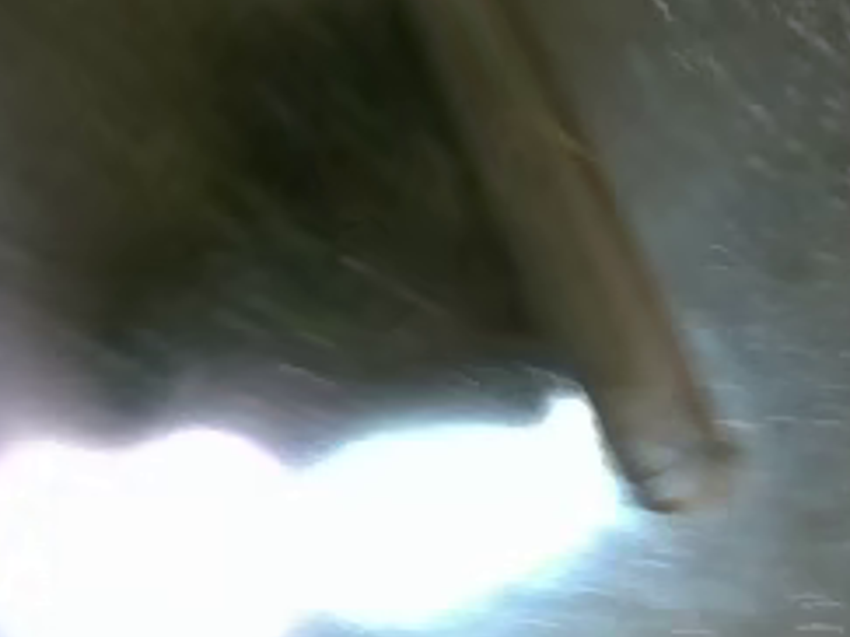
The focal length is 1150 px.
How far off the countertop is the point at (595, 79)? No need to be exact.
0 centimeters
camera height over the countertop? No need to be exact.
17 centimeters
